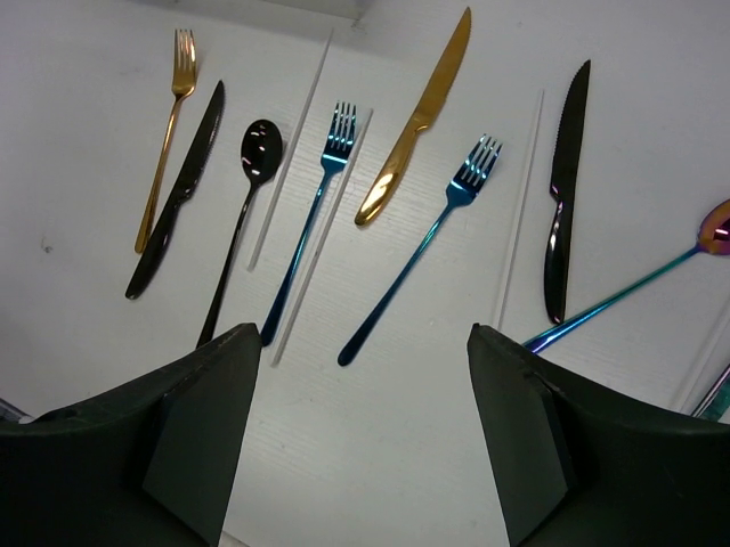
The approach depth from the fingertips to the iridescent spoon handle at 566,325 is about 10.6 cm.
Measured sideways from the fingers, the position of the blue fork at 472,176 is 8.8 cm right.
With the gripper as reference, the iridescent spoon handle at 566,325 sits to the right.
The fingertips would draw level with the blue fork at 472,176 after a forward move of 21.2 cm.
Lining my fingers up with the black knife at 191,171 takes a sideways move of 15.5 cm left.
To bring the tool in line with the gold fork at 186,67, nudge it left.
